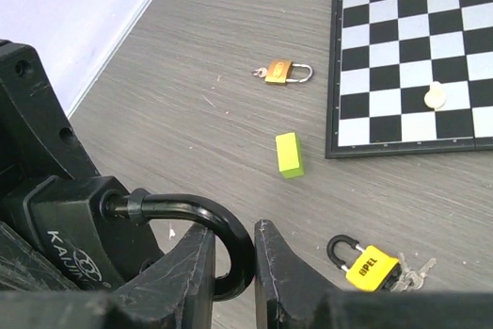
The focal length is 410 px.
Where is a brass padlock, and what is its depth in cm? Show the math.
Location: (277, 73)
Edges: (252, 72), (312, 72)
Size in the image = 312 - 252 = 60 px
Real size ≈ 8.8 cm
Depth = focal length · real size / size in the image = 410 · 8.8 / 60 = 60.1 cm
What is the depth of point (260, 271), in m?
0.097
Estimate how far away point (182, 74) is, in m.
0.649
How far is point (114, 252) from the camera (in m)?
0.151
